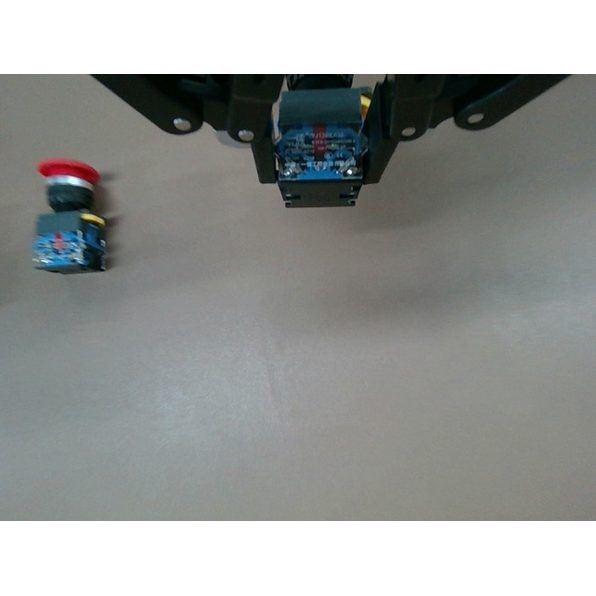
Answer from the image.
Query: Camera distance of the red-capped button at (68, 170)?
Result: Its depth is about 25.4 centimeters.
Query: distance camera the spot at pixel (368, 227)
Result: 26.3 centimeters or so.
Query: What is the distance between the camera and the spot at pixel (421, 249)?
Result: Estimated at 25.9 centimeters.
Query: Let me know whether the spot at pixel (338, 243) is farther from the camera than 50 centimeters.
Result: No.
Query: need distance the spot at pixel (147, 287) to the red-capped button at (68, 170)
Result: Estimated: 9.9 centimeters.
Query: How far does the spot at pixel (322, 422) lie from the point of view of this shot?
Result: Close to 24.5 centimeters.
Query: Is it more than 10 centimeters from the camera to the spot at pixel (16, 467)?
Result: Yes.
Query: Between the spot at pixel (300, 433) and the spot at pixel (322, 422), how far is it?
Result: The distance is about 1.7 centimeters.
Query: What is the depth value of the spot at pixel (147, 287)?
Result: It's about 26.5 centimeters away.
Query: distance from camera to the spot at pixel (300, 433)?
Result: Somewhere near 24.5 centimeters.
